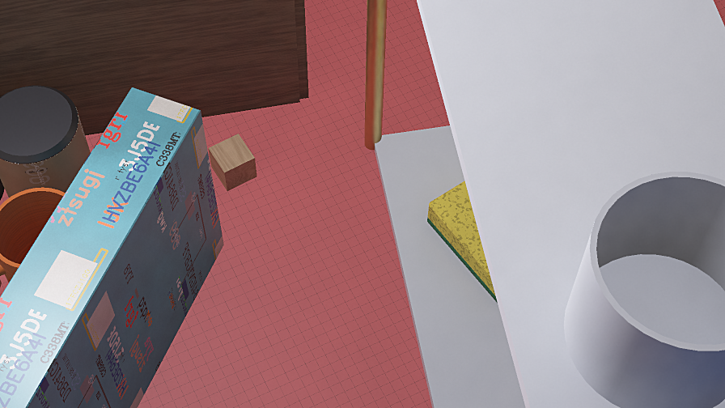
camera-to-block at (232, 162) distance = 101 cm
distance from camera to the can at (40, 140) = 93 cm
nearest to cam (the surface at (91, 245)|the surface at (277, 298)) = the surface at (91, 245)
distance camera to the surface at (316, 129) = 107 cm
camera depth of the surface at (464, 368) = 94 cm
the surface at (280, 40) depth (from camera) = 101 cm
